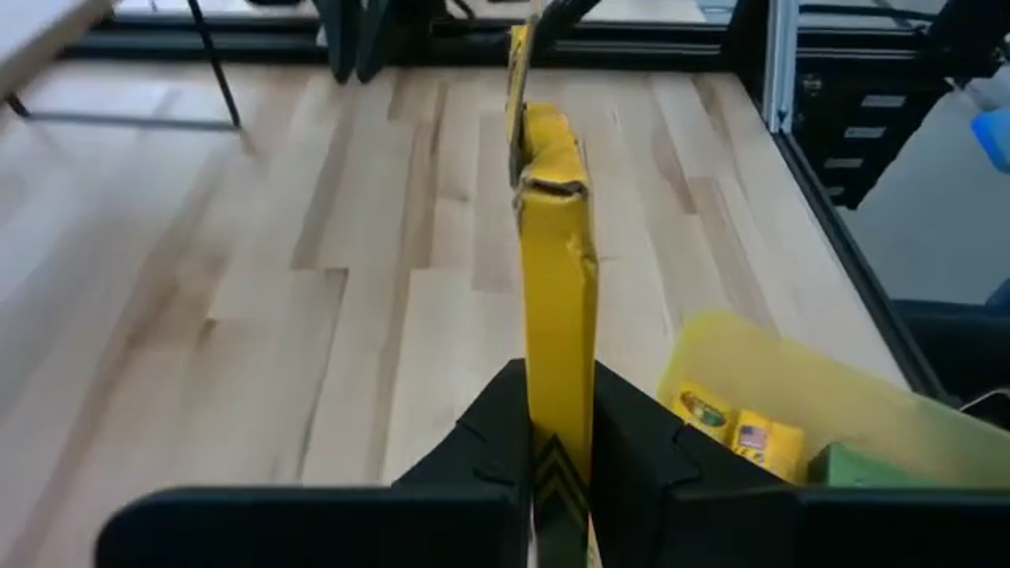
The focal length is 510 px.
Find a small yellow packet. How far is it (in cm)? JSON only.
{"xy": [766, 440], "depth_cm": 27.0}
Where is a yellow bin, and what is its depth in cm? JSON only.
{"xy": [777, 379], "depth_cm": 27.2}
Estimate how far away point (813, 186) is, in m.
0.433
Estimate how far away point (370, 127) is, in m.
0.473
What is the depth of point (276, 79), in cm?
51.9
